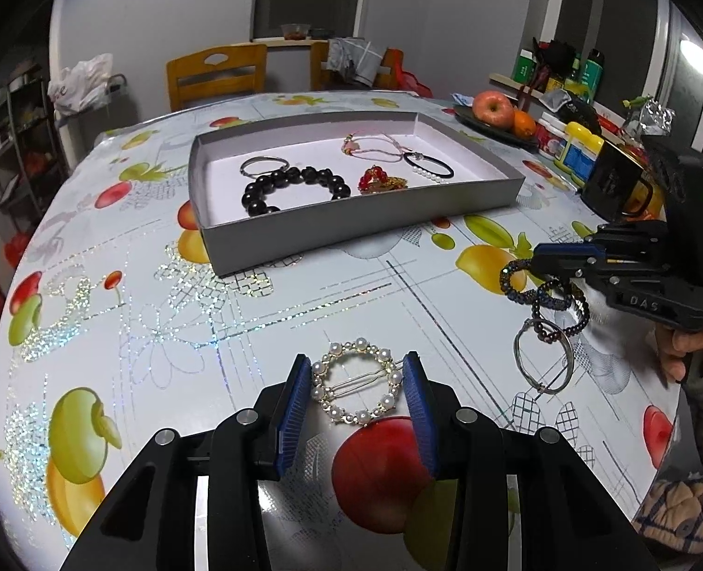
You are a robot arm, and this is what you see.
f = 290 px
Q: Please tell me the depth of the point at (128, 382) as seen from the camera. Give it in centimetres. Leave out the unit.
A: 11.0
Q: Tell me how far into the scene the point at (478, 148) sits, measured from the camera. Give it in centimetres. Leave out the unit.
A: 28.4
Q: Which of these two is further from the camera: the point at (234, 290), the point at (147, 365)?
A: point at (234, 290)
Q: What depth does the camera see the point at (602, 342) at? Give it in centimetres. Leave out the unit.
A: 15.3
